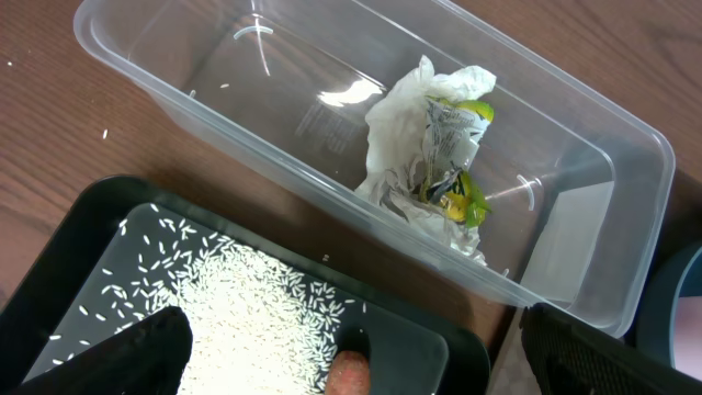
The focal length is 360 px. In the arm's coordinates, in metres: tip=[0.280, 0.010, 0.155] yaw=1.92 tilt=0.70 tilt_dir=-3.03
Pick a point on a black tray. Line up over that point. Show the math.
Black tray: at (408, 347)
Spot straight below the gripper: (307, 295)
Gap right in the picture ~ 0.073 m
Gap up in the picture ~ -0.036 m
Picture right, in the arm's axes = (cos(yaw), sin(yaw)) = (cos(1.92), sin(1.92)) = (-0.342, 0.940)
Picture up, in the arm's axes = (-sin(yaw), cos(yaw)) = (-0.940, -0.342)
Move = gap right * picture right + gap up * picture up = 0.073 * (-0.342, 0.940) + (-0.036) * (-0.940, -0.342) = (0.009, 0.081) m
Goal = tip + move = (0.280, 0.010) + (0.009, 0.081) = (0.289, 0.091) m
Length of the move = sqrt(0.009**2 + 0.081**2) = 0.081 m
Lined up before moving (within 0.02 m)? 0.081 >= 0.02, so no
